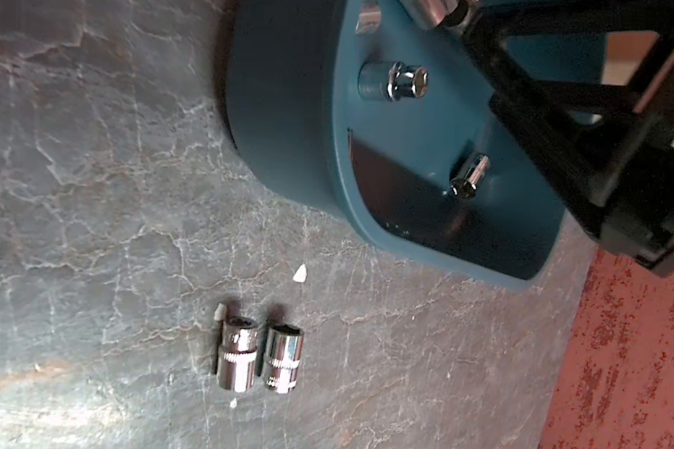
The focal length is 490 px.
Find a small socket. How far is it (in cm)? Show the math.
Pixel: (286, 338)
Edges: (277, 392), (287, 324)
Size in pixels = √((287 − 277)² + (392 − 324)²) = 69 px
Real size ≈ 2.9 cm
Distance = focal length × real size / size in pixels = 490 × 2.9 / 69 = 20.6 cm
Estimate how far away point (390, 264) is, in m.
0.29
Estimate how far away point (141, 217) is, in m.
0.17
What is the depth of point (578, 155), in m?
0.15
